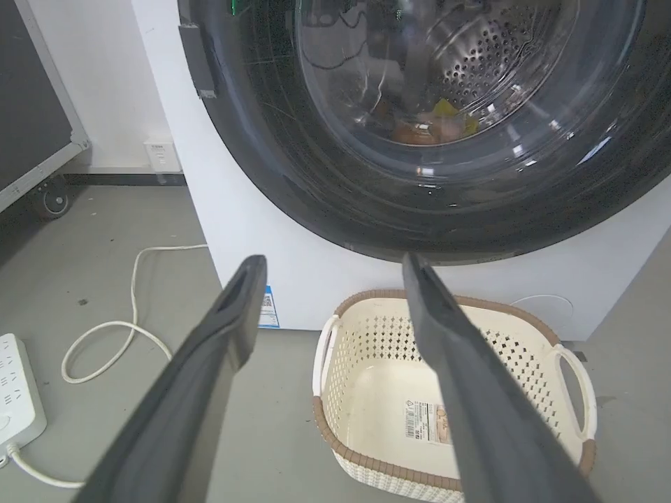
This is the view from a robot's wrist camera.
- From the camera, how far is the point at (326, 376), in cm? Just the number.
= 43.1
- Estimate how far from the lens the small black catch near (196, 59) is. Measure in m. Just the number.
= 0.302
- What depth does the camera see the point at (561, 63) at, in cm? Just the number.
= 33.2
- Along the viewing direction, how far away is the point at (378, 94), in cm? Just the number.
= 37.5
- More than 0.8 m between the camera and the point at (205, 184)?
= no
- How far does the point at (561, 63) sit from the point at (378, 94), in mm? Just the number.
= 189
